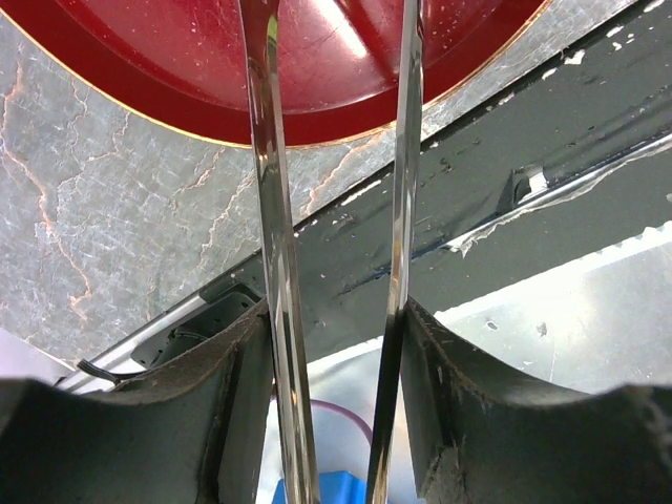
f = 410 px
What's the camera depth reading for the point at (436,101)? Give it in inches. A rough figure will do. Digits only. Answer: 7
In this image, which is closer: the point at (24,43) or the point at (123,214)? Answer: point at (24,43)
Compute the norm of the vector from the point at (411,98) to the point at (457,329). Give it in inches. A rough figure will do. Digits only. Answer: 9
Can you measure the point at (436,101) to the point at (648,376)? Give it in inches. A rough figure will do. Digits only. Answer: 11
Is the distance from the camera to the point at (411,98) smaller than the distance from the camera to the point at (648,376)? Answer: Yep.
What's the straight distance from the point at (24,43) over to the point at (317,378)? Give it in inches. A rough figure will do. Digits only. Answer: 13
